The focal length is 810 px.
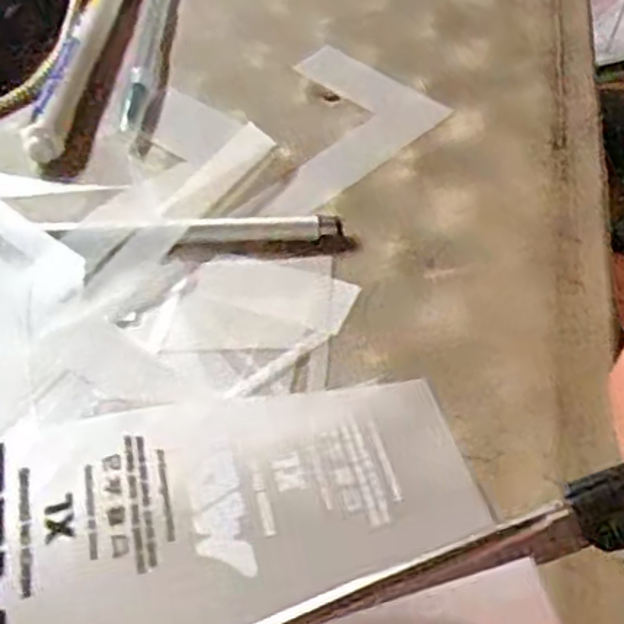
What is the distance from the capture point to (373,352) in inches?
9.03

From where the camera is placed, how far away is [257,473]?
0.20 meters

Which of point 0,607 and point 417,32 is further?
point 417,32

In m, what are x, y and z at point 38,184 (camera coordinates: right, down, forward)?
(-0.101, -0.048, 0.297)

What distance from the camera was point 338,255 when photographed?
25.6 cm

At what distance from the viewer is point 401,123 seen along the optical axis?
296mm

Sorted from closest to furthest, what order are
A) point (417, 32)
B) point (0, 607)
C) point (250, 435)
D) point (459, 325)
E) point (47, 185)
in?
point (0, 607) < point (250, 435) < point (459, 325) < point (47, 185) < point (417, 32)

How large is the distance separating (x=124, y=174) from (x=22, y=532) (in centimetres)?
14.9

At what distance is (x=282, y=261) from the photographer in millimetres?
256

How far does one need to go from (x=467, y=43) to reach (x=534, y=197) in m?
0.10

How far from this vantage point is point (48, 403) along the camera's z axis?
0.23 metres

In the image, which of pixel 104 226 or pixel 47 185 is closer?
pixel 104 226

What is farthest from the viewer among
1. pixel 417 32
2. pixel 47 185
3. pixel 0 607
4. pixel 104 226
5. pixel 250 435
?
pixel 417 32

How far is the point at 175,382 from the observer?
230 mm

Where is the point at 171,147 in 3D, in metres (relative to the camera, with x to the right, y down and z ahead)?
(-0.053, -0.062, 0.301)

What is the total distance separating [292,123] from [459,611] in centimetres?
20.4

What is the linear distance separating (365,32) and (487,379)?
186mm

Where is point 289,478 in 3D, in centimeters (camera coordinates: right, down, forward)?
(-0.5, 3.9, 19.5)

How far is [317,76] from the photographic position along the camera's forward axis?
322mm

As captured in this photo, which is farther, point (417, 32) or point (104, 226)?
point (417, 32)

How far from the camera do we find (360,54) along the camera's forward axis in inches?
13.03

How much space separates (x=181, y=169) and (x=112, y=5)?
5.02 inches

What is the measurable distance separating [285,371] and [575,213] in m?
0.11
